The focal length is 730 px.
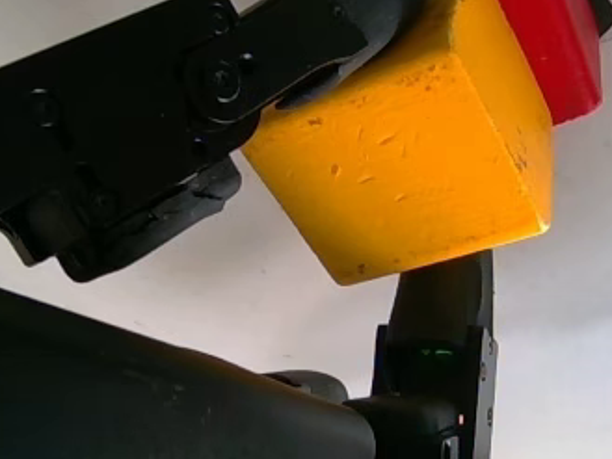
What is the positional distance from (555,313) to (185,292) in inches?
6.21

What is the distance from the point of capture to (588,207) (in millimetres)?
244

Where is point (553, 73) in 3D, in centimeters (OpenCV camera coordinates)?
(5.6, -3.5, 16.5)

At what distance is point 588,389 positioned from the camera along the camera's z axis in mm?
298

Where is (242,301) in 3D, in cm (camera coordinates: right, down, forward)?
(-2.8, 3.2, 32.1)

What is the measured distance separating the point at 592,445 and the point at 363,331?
0.114 m

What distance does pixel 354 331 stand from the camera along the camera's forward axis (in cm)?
31.3

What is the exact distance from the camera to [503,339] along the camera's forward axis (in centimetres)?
29.3

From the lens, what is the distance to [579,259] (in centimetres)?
25.8

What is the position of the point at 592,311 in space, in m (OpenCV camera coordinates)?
(0.107, 0.031, 0.271)

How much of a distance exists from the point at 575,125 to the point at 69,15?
171 mm

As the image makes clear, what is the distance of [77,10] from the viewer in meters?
0.248

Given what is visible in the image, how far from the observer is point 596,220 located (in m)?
0.246

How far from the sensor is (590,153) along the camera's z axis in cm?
23.1

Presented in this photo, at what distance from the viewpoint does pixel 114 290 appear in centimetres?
34.2
